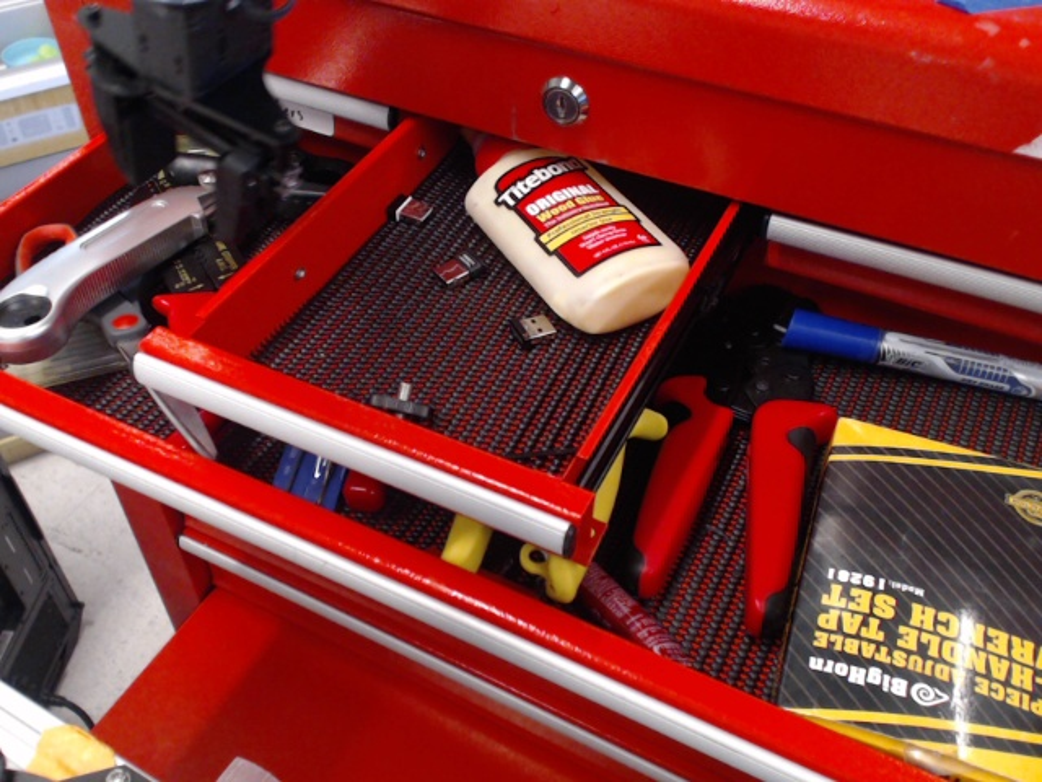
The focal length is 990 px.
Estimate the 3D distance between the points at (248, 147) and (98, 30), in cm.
7.3
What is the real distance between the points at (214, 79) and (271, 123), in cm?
2.6
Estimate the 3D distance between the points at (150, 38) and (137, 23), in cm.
0.6
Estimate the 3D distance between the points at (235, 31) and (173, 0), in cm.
3.6
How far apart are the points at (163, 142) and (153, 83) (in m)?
0.064
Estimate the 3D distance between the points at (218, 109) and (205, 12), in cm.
3.5
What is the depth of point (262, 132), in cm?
35.9
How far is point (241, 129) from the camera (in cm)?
36.0
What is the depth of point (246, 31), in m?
0.363
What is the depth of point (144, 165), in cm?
42.0
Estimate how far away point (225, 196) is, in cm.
38.2
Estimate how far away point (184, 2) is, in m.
0.324
